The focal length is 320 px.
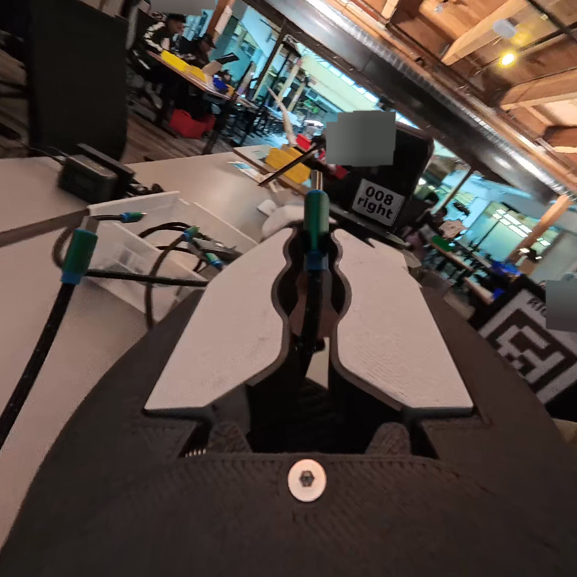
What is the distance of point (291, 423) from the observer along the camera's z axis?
0.428 meters

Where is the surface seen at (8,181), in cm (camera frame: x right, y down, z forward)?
(-43.9, -17.6, 54.3)

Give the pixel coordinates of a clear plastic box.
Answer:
(140, 229)

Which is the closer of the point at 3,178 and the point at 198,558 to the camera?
the point at 198,558

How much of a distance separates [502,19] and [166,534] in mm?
4716

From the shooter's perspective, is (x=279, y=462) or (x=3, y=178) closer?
(x=279, y=462)

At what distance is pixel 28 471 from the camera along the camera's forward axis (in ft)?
0.930

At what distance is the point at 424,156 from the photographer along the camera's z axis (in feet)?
0.744

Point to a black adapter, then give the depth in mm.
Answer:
[90, 176], 588 mm

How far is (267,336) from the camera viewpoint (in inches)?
3.23

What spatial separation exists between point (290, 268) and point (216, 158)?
158.0 cm

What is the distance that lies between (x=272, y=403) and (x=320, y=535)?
3.0 centimetres

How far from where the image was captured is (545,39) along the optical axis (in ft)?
10.349

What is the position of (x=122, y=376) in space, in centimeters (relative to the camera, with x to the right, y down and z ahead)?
(-3.5, 1.8, 7.6)

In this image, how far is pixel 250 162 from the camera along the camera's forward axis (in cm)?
188.5

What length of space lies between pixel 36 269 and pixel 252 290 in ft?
1.496

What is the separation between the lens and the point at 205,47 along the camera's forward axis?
4.658 m

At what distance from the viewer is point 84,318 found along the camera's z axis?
1.369 ft
